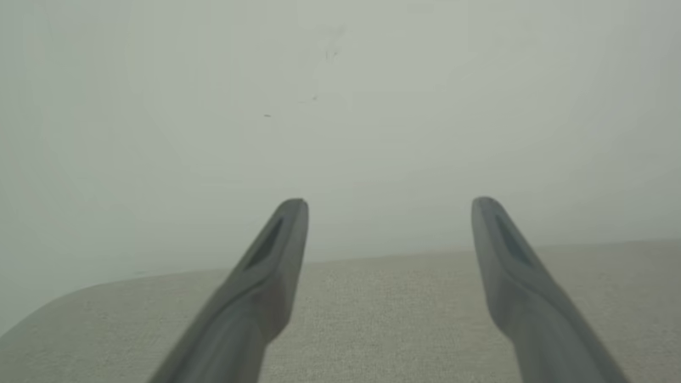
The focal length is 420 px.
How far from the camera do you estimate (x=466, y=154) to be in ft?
2.183

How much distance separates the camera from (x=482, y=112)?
2.102 ft

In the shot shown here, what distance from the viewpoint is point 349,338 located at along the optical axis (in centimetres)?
37.7

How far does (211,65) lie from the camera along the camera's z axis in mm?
645

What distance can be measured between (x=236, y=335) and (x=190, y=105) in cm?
64.5

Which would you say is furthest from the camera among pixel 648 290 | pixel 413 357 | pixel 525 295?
pixel 648 290

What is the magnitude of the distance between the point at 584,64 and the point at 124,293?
71.7 centimetres

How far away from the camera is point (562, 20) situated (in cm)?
58.7

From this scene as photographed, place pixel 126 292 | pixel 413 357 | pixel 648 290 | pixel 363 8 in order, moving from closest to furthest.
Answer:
pixel 413 357
pixel 648 290
pixel 126 292
pixel 363 8

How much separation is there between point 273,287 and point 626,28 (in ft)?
2.406

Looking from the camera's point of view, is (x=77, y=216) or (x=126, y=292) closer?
(x=126, y=292)

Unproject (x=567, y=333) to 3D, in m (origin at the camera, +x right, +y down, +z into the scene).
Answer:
(0.036, 0.023, 0.062)

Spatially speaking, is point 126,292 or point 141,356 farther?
point 126,292

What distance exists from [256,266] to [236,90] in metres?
0.607

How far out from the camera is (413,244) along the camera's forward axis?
0.723 metres

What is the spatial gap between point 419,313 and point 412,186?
320mm

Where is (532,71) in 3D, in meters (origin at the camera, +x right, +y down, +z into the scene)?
(0.303, -0.190, 0.615)

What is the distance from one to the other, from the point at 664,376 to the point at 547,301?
1.071 ft

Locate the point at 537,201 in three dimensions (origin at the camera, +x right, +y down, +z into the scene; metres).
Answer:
(0.343, 0.018, 0.686)

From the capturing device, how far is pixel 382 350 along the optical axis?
356 mm

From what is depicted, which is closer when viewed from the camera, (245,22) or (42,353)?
(42,353)

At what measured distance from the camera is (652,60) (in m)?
0.596

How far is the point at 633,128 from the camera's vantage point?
24.99 inches
